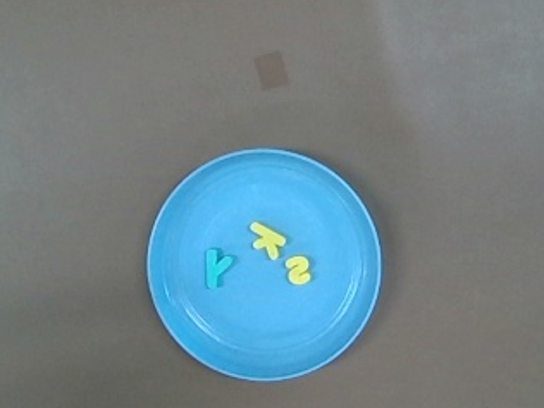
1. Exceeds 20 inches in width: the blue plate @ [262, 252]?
no
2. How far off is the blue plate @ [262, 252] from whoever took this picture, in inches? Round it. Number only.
23
